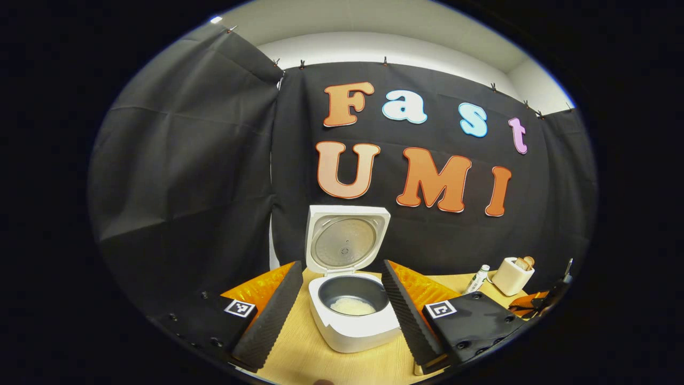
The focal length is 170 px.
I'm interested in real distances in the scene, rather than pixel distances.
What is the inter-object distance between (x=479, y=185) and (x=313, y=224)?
0.843 metres

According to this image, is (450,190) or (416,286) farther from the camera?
(450,190)

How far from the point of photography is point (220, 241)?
612mm

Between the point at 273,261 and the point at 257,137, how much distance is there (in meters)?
0.890

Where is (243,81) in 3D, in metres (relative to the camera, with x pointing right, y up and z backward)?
(-0.511, 0.676, -0.597)

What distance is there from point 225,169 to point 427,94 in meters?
1.125

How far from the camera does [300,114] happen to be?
921mm

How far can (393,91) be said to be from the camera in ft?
2.494

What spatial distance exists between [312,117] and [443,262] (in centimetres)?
119.6

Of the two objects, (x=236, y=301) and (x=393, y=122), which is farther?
(x=393, y=122)

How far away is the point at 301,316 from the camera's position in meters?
0.416

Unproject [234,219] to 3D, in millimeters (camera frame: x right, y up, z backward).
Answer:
(-514, -136, -707)

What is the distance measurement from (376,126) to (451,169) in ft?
1.494

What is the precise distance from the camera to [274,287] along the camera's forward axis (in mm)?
97

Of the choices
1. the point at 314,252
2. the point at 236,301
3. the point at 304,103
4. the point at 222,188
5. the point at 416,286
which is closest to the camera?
the point at 236,301

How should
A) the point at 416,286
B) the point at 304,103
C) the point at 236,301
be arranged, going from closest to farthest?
the point at 236,301 → the point at 416,286 → the point at 304,103

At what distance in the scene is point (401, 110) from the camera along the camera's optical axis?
2.499 ft

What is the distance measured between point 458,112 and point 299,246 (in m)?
1.310

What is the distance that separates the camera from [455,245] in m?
0.733

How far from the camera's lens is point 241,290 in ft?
0.280

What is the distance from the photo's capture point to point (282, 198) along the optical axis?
967mm

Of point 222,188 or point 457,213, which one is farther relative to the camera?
point 457,213

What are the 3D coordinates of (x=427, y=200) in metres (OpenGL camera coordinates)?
(0.424, -0.031, -0.762)
